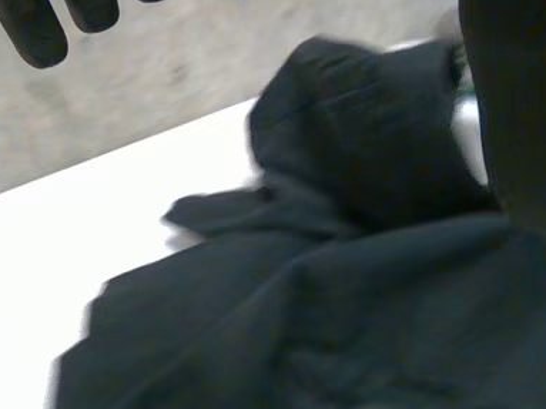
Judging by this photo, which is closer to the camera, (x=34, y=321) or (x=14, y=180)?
(x=34, y=321)

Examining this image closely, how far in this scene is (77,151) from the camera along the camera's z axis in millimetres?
737

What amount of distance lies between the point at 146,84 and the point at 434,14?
0.56 m

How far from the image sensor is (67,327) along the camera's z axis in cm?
39.9

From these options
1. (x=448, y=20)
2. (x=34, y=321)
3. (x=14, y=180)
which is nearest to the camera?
(x=34, y=321)

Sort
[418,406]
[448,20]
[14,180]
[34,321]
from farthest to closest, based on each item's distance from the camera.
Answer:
[448,20] > [14,180] > [34,321] > [418,406]

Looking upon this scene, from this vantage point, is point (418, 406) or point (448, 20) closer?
point (418, 406)

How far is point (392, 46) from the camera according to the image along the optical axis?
3.202 ft

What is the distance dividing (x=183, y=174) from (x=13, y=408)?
32.9 centimetres

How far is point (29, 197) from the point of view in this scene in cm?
66.4

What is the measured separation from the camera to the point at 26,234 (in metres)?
0.56

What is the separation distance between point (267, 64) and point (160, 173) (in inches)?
12.04

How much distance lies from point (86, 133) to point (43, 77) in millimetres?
91

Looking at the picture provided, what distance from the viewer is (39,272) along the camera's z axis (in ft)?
1.58

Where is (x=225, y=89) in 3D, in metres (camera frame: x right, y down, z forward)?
(-0.071, -0.174, 0.828)

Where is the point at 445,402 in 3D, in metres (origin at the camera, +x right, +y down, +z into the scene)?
(0.086, 0.098, 0.290)

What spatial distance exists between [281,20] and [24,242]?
510mm

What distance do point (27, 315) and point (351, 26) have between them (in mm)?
700

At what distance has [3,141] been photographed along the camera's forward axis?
68.3cm

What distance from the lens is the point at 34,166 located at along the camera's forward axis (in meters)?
0.71

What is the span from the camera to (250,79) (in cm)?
84.5

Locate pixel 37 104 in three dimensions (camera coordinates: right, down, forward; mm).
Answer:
(-299, -127, 691)

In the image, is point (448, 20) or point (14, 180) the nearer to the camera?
point (14, 180)
